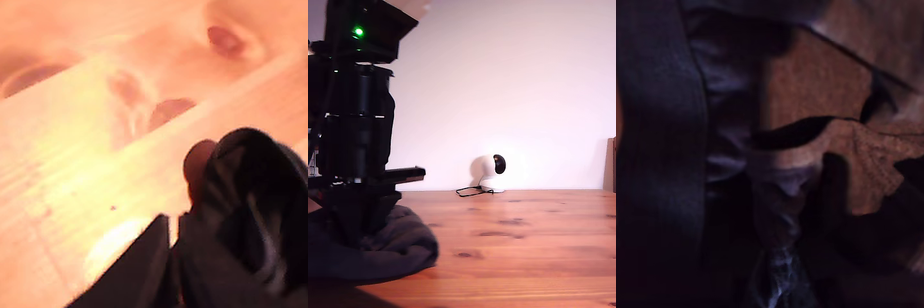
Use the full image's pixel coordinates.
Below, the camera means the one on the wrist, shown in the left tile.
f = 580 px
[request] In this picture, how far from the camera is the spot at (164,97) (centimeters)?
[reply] 30.2 centimeters.
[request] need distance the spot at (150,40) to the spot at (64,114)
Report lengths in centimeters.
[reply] 6.4 centimeters.
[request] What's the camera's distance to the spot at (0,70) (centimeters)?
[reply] 27.0 centimeters.
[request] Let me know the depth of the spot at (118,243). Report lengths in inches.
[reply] 11.0 inches.
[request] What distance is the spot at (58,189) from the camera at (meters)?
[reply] 0.272 meters.
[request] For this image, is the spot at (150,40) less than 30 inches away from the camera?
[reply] Yes.
